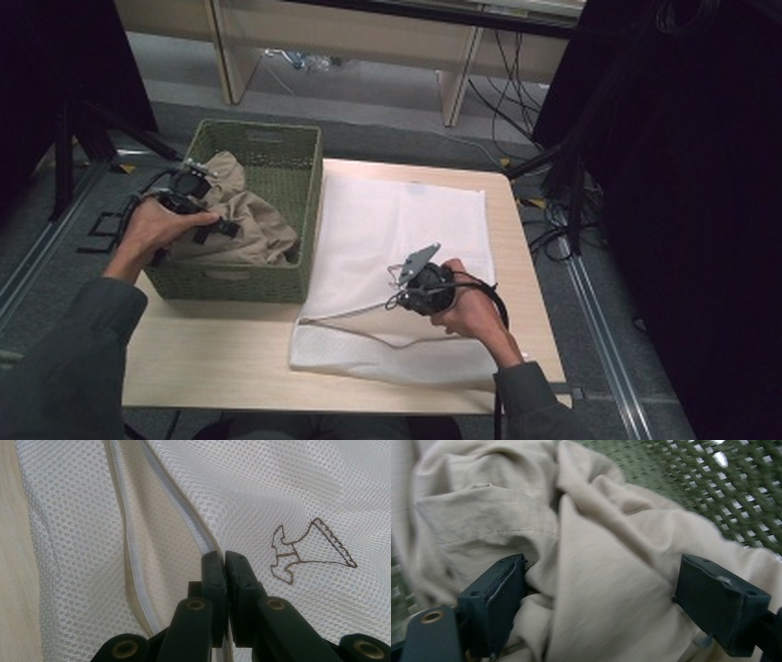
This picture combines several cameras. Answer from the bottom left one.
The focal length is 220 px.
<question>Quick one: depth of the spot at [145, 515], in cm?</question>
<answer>17.2 cm</answer>
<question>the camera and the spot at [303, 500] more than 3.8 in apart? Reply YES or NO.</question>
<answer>YES</answer>
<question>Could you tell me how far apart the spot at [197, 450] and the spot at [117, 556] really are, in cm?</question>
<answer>11.2 cm</answer>
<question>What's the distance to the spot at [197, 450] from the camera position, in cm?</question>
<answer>18.9 cm</answer>
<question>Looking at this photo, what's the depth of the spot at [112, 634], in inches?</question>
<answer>5.4 in</answer>
